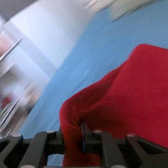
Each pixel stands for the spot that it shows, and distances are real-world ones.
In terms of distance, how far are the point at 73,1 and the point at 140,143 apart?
1600 mm

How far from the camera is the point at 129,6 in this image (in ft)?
2.911

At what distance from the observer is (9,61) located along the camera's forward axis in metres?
0.980

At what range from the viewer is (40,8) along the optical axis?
1.201 metres

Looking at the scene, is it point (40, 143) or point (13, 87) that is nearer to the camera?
point (40, 143)

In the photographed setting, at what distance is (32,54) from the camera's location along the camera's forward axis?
1.061 metres

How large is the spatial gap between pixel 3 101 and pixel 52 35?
0.679m

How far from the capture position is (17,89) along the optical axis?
3.932ft

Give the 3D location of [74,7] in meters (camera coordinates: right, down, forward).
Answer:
(-0.090, -0.798, 1.460)

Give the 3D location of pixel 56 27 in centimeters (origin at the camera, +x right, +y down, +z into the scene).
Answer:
(-23.7, -49.7, 127.1)

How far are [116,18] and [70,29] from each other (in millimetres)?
568

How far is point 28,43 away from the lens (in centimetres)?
105.0

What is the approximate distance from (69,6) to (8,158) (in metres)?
1.656

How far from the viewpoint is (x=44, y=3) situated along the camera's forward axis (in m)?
1.246

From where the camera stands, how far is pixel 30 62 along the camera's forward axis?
103.7cm

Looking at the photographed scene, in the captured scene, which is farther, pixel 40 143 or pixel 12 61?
pixel 12 61

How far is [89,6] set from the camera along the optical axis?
4.485ft

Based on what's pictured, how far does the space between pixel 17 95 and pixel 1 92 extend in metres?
0.146

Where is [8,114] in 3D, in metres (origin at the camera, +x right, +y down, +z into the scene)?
(-0.599, 0.237, 1.102)
